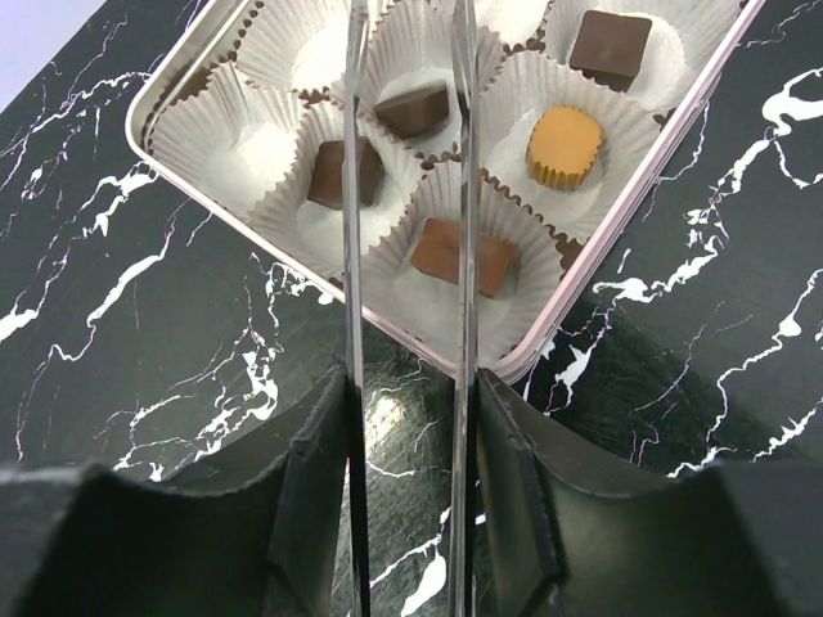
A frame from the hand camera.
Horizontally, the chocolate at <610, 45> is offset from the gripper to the right.
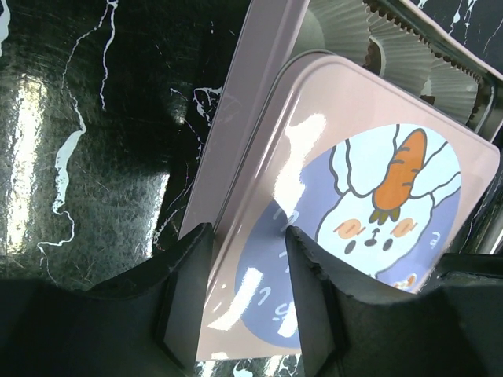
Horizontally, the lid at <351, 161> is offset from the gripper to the right.
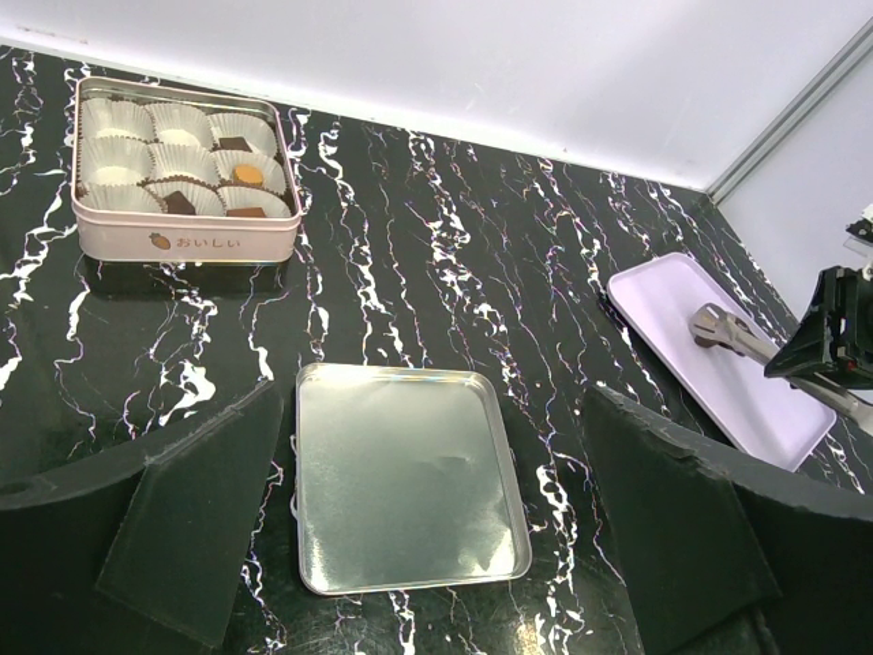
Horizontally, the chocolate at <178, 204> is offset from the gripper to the left.
